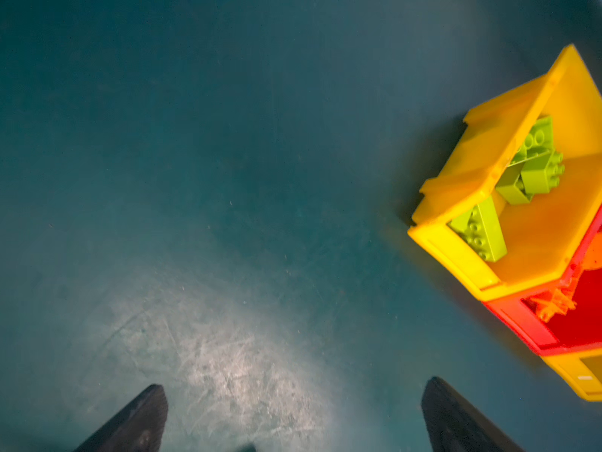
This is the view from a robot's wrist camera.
Horizontally, the yellow bin at 544,226 is offset from the gripper to the right.
The camera sees the yellow bin at 544,226 at a depth of 246 mm.
